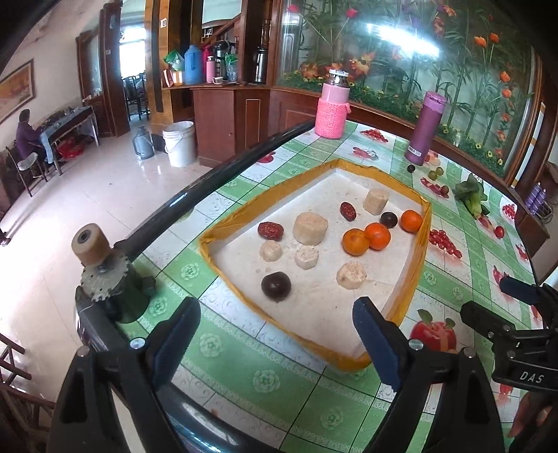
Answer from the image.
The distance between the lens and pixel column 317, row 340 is 17cm.
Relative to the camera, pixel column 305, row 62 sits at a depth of 104cm.
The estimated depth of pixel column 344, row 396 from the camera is 14cm.
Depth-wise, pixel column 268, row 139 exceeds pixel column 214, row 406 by 32cm.
